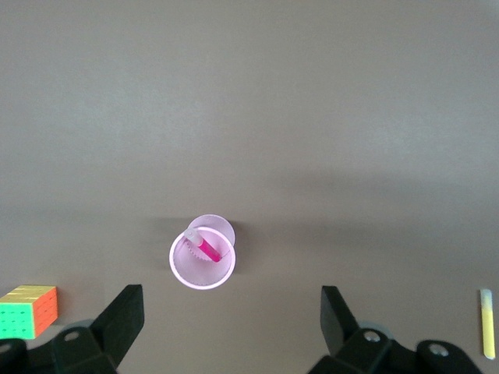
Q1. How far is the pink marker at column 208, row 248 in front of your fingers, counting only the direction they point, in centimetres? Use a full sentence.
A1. Along the gripper's pointing direction, the pink marker at column 208, row 248 lies ahead of the fingertips by 28.1 centimetres.

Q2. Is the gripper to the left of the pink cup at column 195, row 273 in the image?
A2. No

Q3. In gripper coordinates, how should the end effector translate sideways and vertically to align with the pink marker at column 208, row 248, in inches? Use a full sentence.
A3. The in-plane displacement from the gripper axis to the pink marker at column 208, row 248 amounts to 2.1 inches left and 2.0 inches down.

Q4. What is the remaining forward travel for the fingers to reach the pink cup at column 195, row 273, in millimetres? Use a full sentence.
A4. Along the gripper's pointing direction, the pink cup at column 195, row 273 lies ahead of the fingertips by 281 millimetres.

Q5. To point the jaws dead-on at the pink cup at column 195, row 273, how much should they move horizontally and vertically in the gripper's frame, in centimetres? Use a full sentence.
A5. To center the pink cup at column 195, row 273 on the tool axis, the gripper moves 7.5 centimetres left and 8.8 centimetres down.

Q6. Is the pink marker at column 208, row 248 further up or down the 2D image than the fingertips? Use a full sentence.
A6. The pink marker at column 208, row 248 is further up in the 2D image.

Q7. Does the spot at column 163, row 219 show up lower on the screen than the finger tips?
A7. No.

